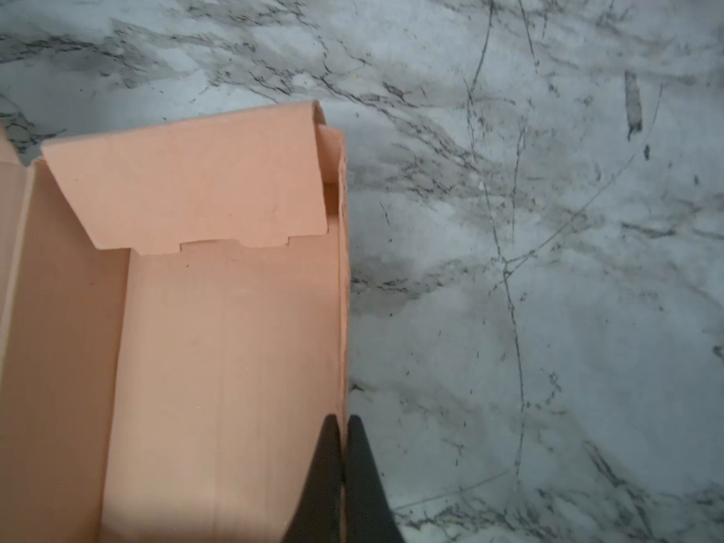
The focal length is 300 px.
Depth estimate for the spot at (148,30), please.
The depth is 0.167 m.
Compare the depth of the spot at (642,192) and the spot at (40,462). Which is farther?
The spot at (642,192) is further away.
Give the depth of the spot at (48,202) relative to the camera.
The camera is 0.104 m from the spot at (48,202).
